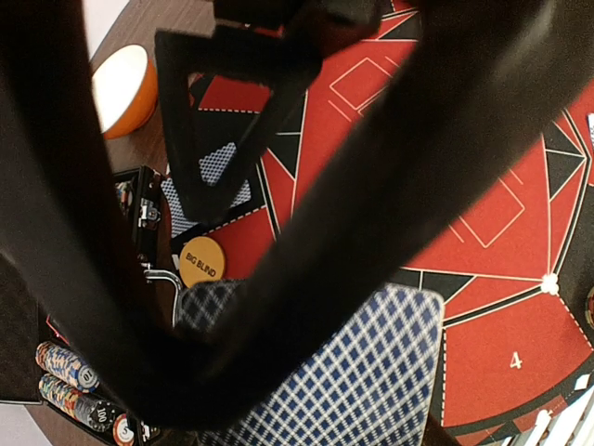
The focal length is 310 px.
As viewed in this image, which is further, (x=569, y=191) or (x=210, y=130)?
(x=210, y=130)

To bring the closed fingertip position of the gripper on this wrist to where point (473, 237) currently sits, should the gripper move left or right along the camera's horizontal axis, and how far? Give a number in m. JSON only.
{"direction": "right", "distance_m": 0.120}

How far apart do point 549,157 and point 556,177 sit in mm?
17

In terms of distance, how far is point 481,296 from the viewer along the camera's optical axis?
19.5 cm

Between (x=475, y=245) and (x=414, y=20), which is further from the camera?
(x=414, y=20)

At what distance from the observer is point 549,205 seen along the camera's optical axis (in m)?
0.187

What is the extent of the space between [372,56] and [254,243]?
0.195 meters

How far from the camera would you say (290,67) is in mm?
111

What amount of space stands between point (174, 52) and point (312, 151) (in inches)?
6.33

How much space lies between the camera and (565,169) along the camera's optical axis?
18.5 cm

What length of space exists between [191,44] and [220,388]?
4.48 inches

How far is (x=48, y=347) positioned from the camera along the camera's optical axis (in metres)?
0.276

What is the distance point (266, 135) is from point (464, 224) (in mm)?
160

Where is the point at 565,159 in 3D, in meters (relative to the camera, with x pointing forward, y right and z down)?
(0.185, 0.208, -0.058)

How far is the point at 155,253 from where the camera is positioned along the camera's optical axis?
0.278 m

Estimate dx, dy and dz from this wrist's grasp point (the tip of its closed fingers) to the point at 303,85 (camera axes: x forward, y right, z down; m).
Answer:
(0.022, -0.002, -0.111)

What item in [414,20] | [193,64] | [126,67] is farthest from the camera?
[126,67]

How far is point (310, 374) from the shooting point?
60 mm

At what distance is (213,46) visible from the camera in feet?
0.329

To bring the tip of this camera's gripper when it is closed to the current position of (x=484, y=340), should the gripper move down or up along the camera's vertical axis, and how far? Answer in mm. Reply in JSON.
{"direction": "down", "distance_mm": 25}

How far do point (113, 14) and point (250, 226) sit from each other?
515mm

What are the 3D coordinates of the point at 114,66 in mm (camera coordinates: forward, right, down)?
(277, -219, -189)

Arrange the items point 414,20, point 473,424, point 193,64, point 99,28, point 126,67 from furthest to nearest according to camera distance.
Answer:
point 99,28
point 126,67
point 414,20
point 473,424
point 193,64

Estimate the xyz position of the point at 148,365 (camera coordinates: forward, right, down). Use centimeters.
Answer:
(3.2, -1.9, 1.6)

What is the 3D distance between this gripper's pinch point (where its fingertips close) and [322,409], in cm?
3.8

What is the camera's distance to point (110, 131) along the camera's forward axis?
0.871 ft

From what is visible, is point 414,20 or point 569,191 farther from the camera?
point 414,20
